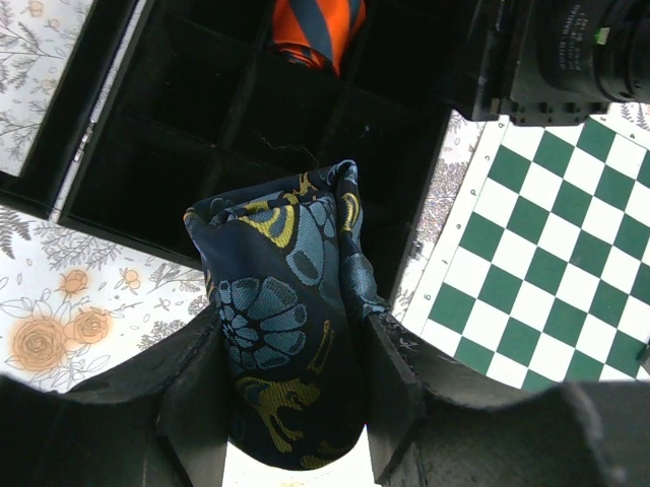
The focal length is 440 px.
Relative to the camera, pixel [43, 425] sits at a depth of 0.035 m.
The nearer to the camera, of pixel [618, 18] and pixel [282, 450], is pixel [282, 450].
The range from the camera to pixel [125, 170] is 0.319 m.
